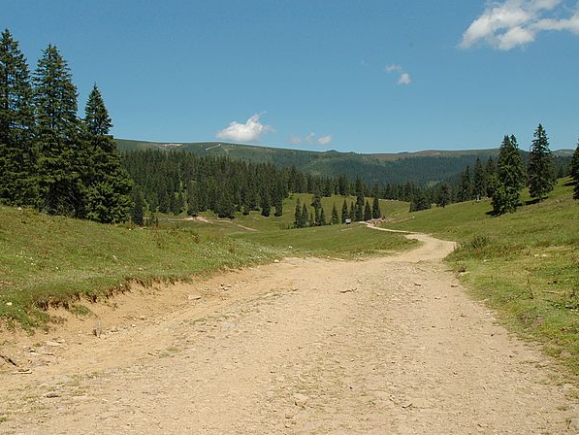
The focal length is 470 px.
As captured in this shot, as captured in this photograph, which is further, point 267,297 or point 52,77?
point 52,77

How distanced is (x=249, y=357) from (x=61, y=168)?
130ft

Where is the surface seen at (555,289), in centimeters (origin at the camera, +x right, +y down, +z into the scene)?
(941, 263, 1769)

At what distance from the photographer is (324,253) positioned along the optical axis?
4224 cm

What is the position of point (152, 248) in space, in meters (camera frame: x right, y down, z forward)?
(-7.53, 1.70, 25.27)

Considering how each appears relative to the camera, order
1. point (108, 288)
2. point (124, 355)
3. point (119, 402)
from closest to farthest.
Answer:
point (119, 402) < point (124, 355) < point (108, 288)

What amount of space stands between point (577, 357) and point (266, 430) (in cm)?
718

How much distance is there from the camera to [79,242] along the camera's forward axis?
2170cm

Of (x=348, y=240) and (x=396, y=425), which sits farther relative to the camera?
(x=348, y=240)

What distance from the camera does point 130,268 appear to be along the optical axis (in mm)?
20159

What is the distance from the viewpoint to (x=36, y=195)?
136 ft

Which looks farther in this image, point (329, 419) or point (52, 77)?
point (52, 77)

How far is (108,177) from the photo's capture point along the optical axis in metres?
47.7

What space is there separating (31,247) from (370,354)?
15.2 m

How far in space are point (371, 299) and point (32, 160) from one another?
3764cm

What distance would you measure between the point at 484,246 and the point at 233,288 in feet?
82.9

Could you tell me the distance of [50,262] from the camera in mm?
18098

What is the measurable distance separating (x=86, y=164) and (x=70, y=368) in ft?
133

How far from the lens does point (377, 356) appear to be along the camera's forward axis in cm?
1075

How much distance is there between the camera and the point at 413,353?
36.1 feet

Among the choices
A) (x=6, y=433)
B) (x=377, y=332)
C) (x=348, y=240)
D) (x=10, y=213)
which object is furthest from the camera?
(x=348, y=240)

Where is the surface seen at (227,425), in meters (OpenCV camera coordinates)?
(-0.92, 3.09, 6.78)

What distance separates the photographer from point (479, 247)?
129 ft
